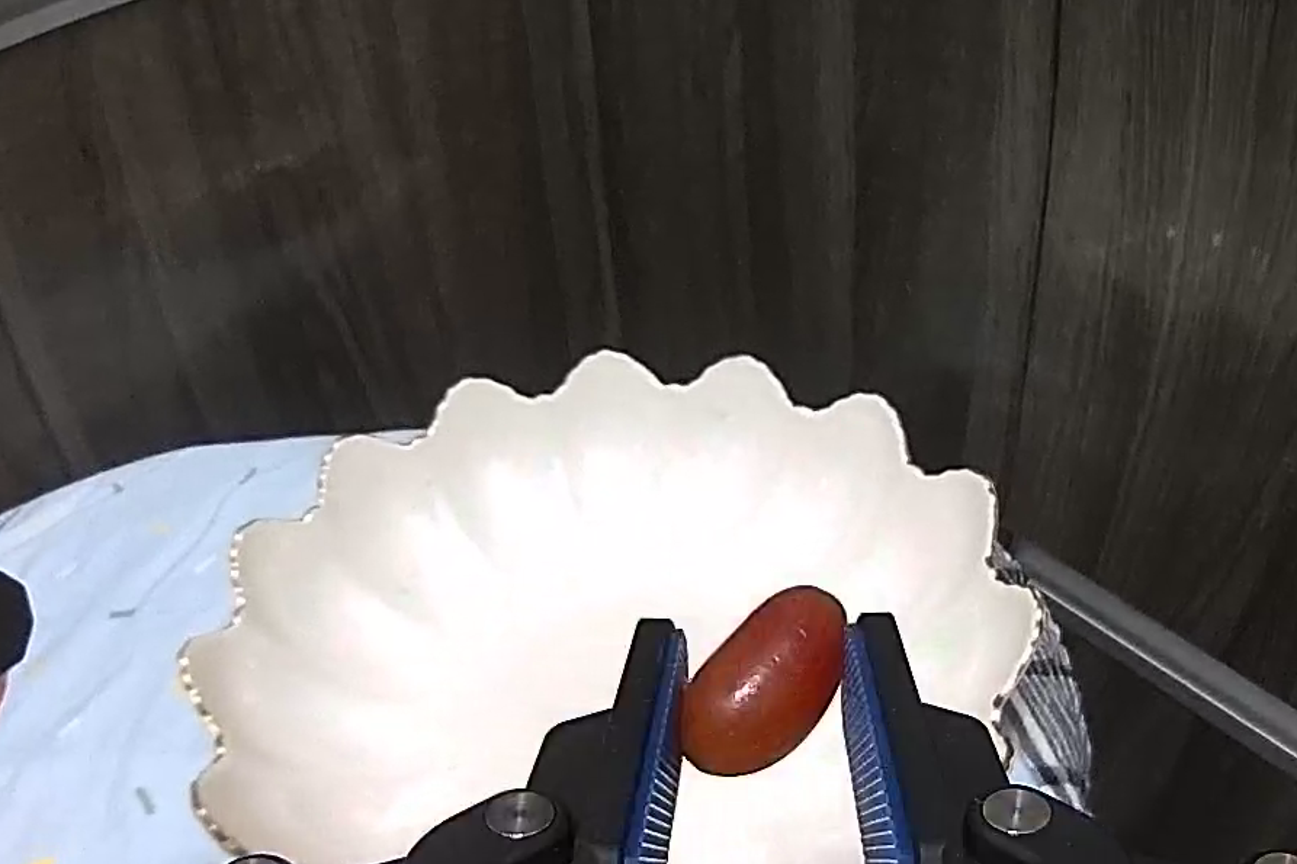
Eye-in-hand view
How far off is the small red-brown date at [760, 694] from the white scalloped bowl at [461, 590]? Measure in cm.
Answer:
28.8cm
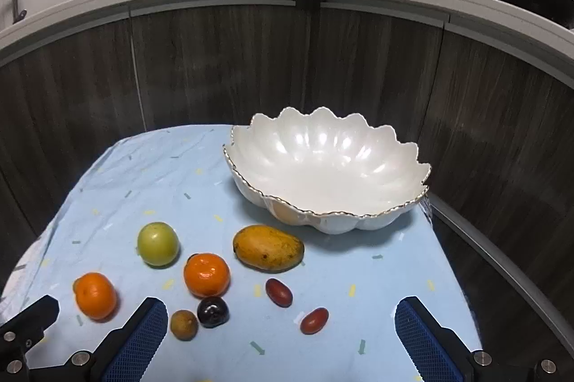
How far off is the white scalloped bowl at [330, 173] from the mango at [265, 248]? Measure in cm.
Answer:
20.5cm
